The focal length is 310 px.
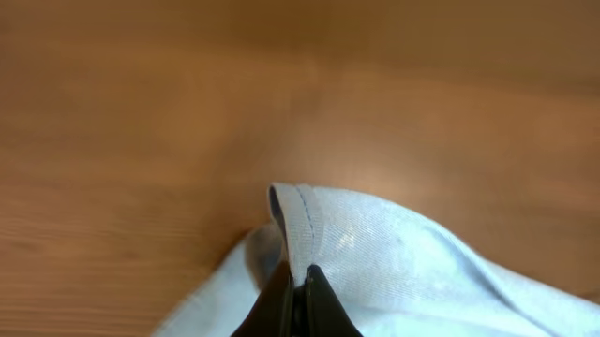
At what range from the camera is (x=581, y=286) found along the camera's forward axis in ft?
1.163

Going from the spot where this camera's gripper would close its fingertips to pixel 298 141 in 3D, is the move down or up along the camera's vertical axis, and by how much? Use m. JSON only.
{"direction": "up", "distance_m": 0.067}

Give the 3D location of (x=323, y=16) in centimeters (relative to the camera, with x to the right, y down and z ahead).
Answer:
(3.0, -20.1, 39.8)

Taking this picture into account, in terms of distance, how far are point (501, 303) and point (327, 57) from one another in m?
0.354

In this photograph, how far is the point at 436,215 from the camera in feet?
1.180

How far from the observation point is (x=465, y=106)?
1.271 feet

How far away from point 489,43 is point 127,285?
1.758 feet

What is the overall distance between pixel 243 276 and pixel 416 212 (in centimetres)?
21.2

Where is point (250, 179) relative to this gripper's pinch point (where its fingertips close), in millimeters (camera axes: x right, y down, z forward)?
(-57, -22, 259)

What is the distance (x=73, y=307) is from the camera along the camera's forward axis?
31.9 cm

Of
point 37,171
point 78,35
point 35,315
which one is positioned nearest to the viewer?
point 35,315

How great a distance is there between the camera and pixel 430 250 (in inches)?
13.49

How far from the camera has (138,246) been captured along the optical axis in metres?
0.334

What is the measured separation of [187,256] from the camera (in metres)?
0.335

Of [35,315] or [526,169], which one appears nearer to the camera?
[35,315]

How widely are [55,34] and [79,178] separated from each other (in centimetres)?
18.7

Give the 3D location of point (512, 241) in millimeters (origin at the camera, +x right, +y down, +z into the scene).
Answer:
(252, 86, 360)

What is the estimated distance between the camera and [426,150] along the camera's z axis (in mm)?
374

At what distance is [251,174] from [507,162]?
0.317 metres

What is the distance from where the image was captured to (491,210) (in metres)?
0.365

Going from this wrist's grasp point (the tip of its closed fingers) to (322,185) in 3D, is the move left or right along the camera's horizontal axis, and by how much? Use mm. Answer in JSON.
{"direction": "right", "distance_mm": 27}

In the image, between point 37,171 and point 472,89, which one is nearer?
point 37,171

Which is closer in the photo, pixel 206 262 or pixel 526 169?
pixel 206 262

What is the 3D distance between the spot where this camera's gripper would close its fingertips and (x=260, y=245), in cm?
25.5

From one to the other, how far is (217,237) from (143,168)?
11.7 cm

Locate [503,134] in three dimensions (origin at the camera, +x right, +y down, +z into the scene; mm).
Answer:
(258, -45, 384)

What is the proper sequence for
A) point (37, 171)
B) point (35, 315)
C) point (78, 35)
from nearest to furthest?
1. point (35, 315)
2. point (37, 171)
3. point (78, 35)
